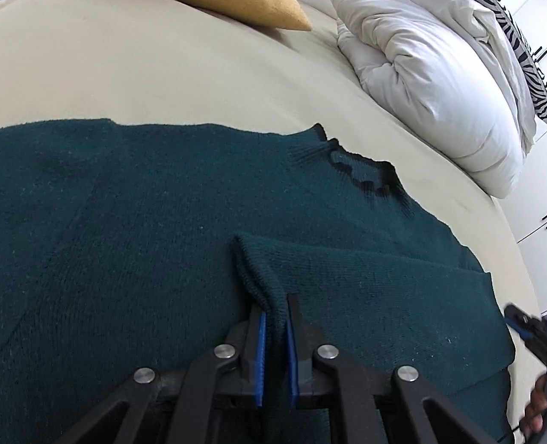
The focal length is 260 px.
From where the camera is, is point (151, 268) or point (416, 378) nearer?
point (416, 378)

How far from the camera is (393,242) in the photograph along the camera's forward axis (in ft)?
0.607

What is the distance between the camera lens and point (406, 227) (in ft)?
0.681

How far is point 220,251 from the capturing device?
116 mm

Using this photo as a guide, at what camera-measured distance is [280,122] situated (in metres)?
0.188

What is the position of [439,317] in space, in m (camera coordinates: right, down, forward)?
(0.137, 0.077, 0.174)

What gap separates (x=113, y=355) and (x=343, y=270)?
4.84 inches

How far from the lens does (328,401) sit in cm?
6.5

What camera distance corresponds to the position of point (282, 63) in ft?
0.887

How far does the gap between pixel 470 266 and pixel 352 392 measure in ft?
0.956

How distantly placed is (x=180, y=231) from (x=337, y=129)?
0.602 feet

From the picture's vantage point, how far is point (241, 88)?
0.191 meters

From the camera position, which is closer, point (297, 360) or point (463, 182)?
point (297, 360)

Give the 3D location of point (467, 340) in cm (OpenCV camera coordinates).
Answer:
(18.0, 10.8, 17.4)

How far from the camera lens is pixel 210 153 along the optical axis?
136 millimetres

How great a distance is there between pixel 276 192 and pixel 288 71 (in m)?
0.193

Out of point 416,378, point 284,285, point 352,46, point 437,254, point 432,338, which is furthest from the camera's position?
point 352,46

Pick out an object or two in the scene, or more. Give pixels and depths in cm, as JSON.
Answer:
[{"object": "bed", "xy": [143, 77], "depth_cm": 14.5}, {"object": "green sweater", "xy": [101, 236], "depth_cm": 8.9}]
